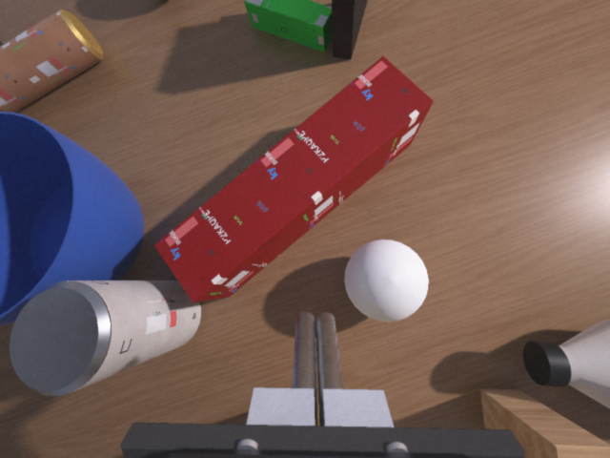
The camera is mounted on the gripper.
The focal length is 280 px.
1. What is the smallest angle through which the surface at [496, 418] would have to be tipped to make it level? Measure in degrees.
90 degrees
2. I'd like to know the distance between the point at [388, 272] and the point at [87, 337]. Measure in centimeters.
19.4 cm
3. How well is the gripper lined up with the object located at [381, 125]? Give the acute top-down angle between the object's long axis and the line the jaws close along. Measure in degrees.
40 degrees
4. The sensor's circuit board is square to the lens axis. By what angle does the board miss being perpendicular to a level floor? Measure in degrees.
78 degrees
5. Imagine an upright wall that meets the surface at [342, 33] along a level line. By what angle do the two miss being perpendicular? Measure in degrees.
90 degrees
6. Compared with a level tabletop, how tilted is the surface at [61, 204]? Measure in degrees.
0 degrees
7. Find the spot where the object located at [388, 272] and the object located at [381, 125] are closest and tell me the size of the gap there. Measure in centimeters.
4.7 cm
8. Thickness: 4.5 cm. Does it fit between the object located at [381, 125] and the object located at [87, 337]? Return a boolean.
false
